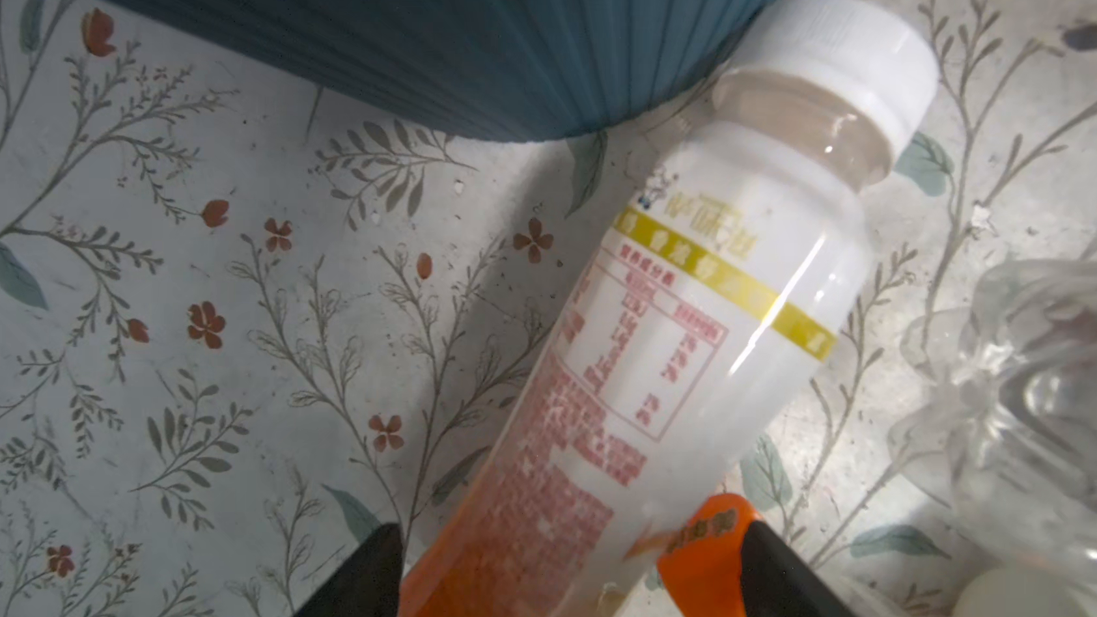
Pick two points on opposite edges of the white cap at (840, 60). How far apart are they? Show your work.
Physical size ~ 3.7 cm
Edge pixels: (757, 15), (927, 108)
Size in the image = sqrt((927 - 757)**2 + (108 - 15)**2) = 194 px
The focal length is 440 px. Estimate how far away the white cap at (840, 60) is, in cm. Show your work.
Depth = focal length * physical size / size in the image = 440 * 3.7 / 194 = 8.4 cm
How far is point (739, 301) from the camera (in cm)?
7.8
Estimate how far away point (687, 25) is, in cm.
9.1
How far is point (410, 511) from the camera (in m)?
0.159
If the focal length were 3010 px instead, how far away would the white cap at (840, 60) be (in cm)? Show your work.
Depth = focal length * physical size / size in the image = 3010 * 3.7 / 194 = 57.4 cm
